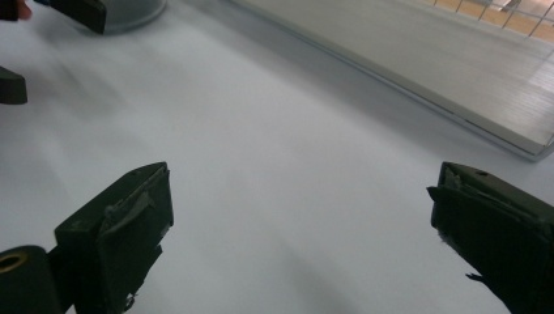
[request] What distance is the spot at [474, 251] from the camera at? Use centimetres. Round it. Digits only.
[reply] 7
[request] The spot at [361, 58]: less than 10 cm from camera?
[reply] No
[request] Please report the distance between the lens and the spot at [455, 296]. Use centimetres. Round it. Digits only.
[reply] 15
[request] Tell me the distance from the viewpoint to the spot at [392, 75]. Use centimetres. Round it. Digits only.
[reply] 25
